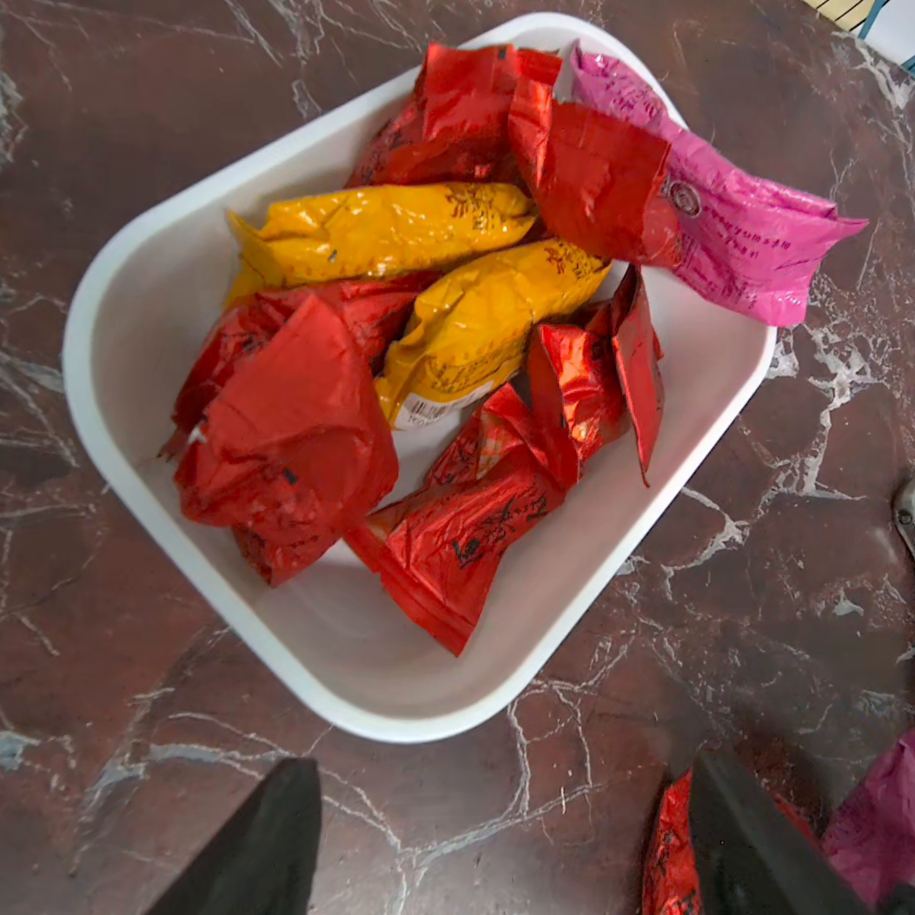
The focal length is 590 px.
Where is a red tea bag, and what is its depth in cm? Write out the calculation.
Position in the image: (288, 467)
Opposite edges: (227, 526), (368, 363)
Span in pixels = √((368 - 227)² + (526 - 363)²) = 216 px
Physical span ≈ 6.0 cm
Distance from the camera = focal length · physical span / span in pixels = 590 · 6.0 / 216 = 16.4 cm
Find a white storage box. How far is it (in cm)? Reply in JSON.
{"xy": [432, 699], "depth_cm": 17.8}
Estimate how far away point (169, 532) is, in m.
0.144
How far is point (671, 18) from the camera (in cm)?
36.0
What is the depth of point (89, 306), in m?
0.146
